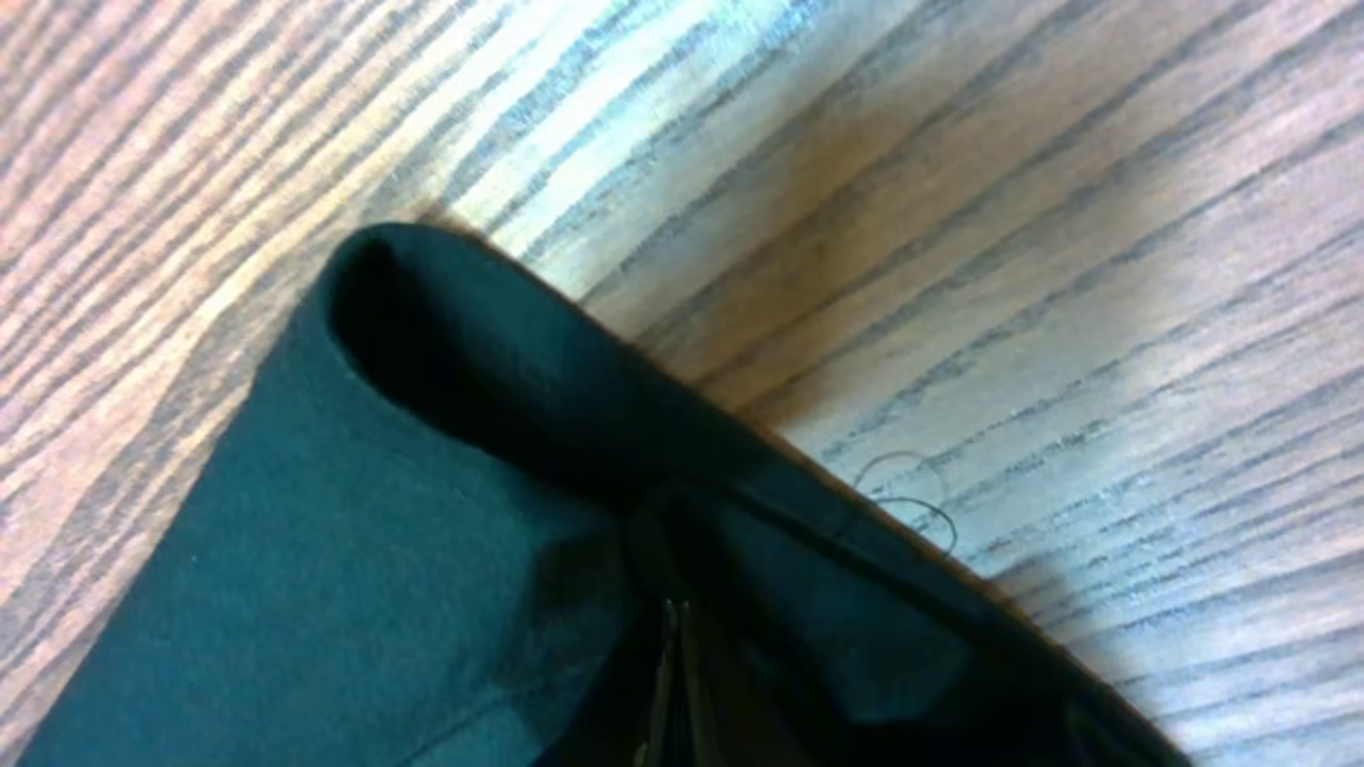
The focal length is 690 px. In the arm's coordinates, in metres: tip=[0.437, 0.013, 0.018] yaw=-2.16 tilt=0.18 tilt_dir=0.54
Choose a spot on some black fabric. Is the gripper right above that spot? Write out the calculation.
Black fabric: pixel (476, 488)
Spot straight below the gripper: (695, 551)
Error right in the image ≈ -0.038 m
Error up in the image ≈ 0.007 m
Image right, in the arm's axes = (cos(yaw), sin(yaw)) = (cos(-2.16), sin(-2.16)) = (-0.556, -0.831)
Image up, in the arm's axes = (-sin(yaw), cos(yaw)) = (0.831, -0.556)
Move = error right × image right + error up × image up = -0.038 × (-0.556, -0.831) + 0.007 × (0.831, -0.556) = (0.027, 0.028) m
New position = tip + move = (0.437, 0.013) + (0.027, 0.028) = (0.464, 0.041) m
Length of the move = √(0.027² + 0.028²) = 0.039 m
Lined up (within 0.02 m)? 0.039 ≥ 0.02, so no
